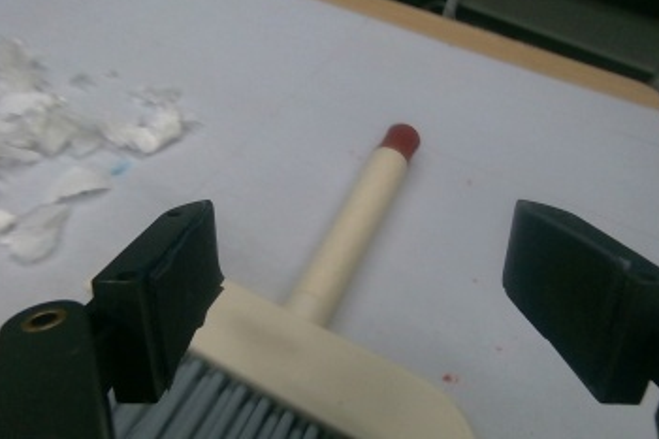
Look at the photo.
The brush handle — how wide is it in reality?
2.1cm
From this vantage point, how far off is the brush handle?
19.2cm
